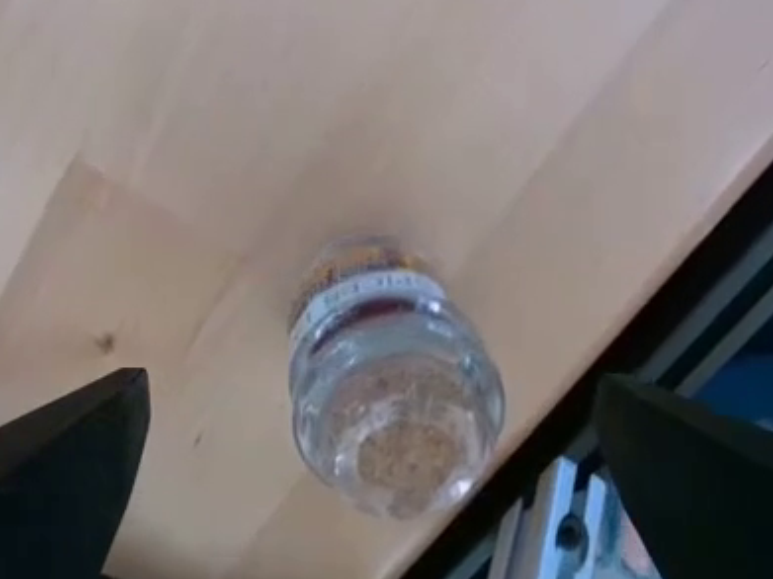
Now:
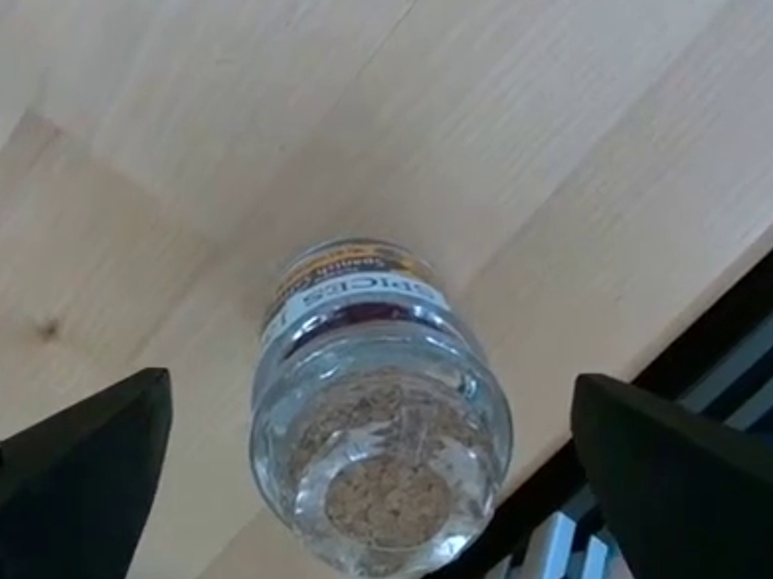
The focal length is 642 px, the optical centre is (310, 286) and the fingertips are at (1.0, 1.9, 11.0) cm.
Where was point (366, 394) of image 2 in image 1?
[383, 374]
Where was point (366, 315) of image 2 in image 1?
[377, 310]
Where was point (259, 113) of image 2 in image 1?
[271, 136]
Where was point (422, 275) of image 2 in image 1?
[420, 269]
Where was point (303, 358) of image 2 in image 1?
[329, 351]
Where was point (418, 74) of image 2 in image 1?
[409, 82]
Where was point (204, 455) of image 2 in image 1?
[249, 435]
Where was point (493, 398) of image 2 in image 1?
[485, 369]
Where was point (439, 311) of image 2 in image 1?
[437, 299]
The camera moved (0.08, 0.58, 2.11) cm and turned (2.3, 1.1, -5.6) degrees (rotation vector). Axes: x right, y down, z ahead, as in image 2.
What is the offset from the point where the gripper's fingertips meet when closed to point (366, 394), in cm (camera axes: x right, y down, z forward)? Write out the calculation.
In image 1: (383, 374)
Lens distortion: small, but the shift is too small to rely on once the turn is undone
Estimated depth ≈ 8.6 cm
Right of the camera = (x − centre x) × depth / focal length = (366 − 310) × 8.6 / 642 = 0.8 cm
Down from the camera = (y − centre y) × depth / focal length = (394 − 286) × 8.6 / 642 = 1.4 cm
Offset = (right, down, depth) − fingertips = (0.8, 1.4, 8.6) − (1.0, 1.9, 11.0) = (-0.2, -0.5, -2.4) cm
Between the fingers? maybe
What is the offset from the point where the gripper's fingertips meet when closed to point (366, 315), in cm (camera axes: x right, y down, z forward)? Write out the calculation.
In image 1: (377, 310)
Lens distortion: small
With the camera's turn undone = (377, 310) rotated by (-2.3, -1.1, 5.6) degrees = (361, 342)
Disparity in y = 342 − 315 = 27 px
Pixels from centre = 342 − 286 = 56 px
Depth = (focal length × move down − pixels from centre × move ahead) / disparity = (642 × 0.58 − 56 × 2.11) / 27 = (372.36 − 118.16) / 27 = 254.2 / 27 = 9.4 cm
Right of the camera = (x − centre x) × depth / focal length = (366 − 310) × 9.4 / 642 = 0.8 cm
Down from the camera = (y − centre y) × depth / focal length = (315 − 286) × 9.4 / 642 = 0.4 cm
Offset = (right, down, depth) − fingertips = (0.8, 0.4, 9.4) − (1.0, 1.9, 11.0) = (-0.2, -1.5, -1.6) cm
Between the fingers? no
